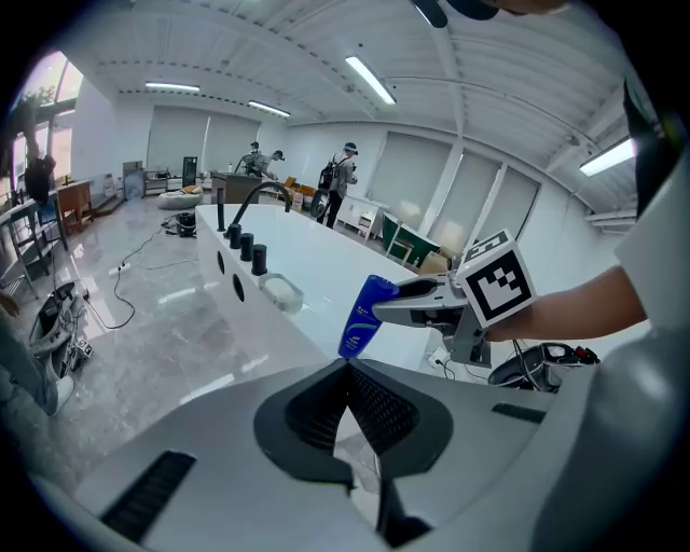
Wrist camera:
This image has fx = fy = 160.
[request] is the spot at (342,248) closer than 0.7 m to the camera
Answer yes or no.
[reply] no
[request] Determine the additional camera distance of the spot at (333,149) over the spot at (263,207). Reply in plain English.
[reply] From the camera, the spot at (333,149) is more distant than the spot at (263,207) by 2.64 m.
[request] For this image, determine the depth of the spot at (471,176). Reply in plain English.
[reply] From the viewpoint of this photo, the spot at (471,176) is 2.46 m away.
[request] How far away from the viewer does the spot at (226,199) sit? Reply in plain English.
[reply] The distance from the camera to the spot at (226,199) comes out to 1.66 m.
